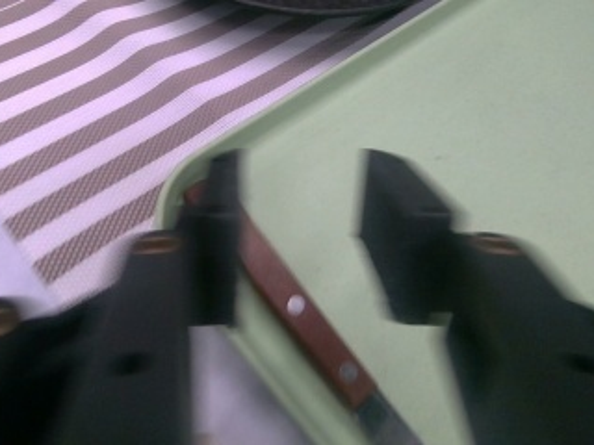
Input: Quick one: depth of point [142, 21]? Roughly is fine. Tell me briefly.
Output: It's 8 in away.
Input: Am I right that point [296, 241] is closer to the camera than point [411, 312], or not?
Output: No.
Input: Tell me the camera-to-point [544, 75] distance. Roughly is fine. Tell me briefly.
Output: Depth: 9 in.
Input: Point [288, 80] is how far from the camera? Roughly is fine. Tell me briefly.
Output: Approximately 8 in.
